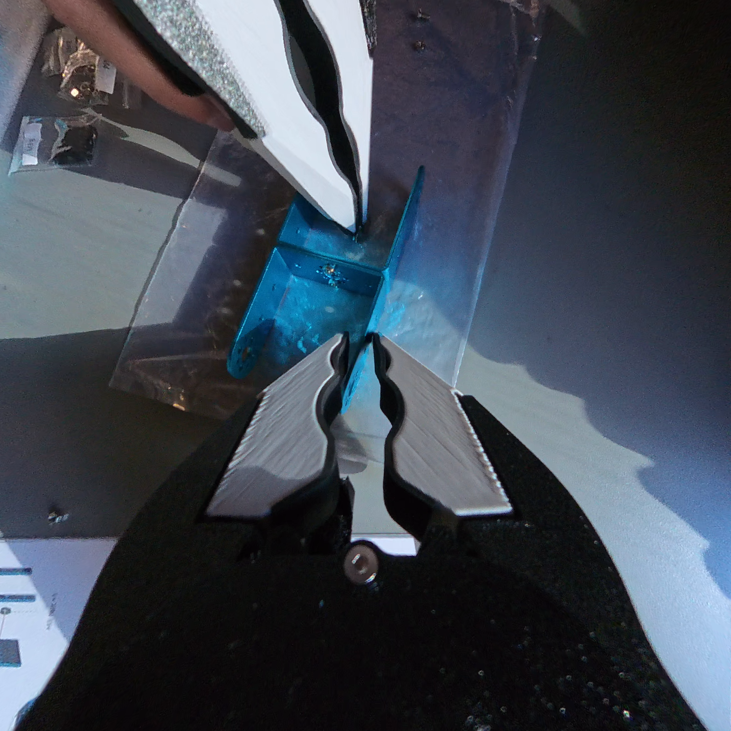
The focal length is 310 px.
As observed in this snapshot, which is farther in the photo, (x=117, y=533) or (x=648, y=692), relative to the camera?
(x=117, y=533)

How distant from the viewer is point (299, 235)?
0.165m

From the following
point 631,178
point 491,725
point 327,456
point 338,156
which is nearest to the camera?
point 491,725

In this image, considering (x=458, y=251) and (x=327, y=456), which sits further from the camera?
(x=458, y=251)

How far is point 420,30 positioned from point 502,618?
29.0 cm

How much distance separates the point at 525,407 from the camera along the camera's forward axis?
0.146 metres

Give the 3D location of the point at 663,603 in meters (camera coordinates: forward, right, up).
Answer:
(0.126, 0.123, -0.098)

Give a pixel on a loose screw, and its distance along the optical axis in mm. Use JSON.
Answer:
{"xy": [57, 516], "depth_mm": 154}

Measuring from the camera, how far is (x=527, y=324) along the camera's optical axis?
0.153m

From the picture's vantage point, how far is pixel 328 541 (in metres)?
0.139

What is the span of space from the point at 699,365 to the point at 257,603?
0.656 ft

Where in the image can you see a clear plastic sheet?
(170, 316)

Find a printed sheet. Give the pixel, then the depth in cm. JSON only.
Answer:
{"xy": [23, 593], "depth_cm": 14.7}

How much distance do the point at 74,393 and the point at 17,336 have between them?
53 mm

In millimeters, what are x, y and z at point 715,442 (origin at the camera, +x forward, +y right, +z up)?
(136, 155, -34)

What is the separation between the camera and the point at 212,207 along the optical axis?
182 mm

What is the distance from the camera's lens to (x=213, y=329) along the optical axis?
16.7cm

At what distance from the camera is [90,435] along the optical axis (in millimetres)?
161

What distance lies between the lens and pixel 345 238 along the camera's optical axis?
170 millimetres

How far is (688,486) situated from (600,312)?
0.085m
